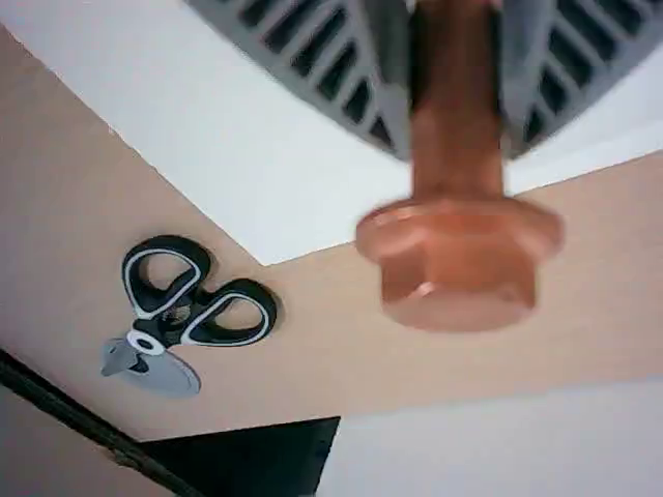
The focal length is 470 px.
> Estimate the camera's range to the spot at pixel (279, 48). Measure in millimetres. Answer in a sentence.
I'd estimate 78 millimetres.
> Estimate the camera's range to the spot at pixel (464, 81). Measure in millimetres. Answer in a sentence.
I'd estimate 92 millimetres.
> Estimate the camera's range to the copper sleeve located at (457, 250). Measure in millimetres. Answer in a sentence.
I'd estimate 83 millimetres.
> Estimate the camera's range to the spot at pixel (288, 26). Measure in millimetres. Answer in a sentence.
I'd estimate 77 millimetres.
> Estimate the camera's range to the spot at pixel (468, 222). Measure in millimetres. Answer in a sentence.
I'd estimate 83 millimetres.
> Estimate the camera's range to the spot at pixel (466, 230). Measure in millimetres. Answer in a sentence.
I'd estimate 83 millimetres.
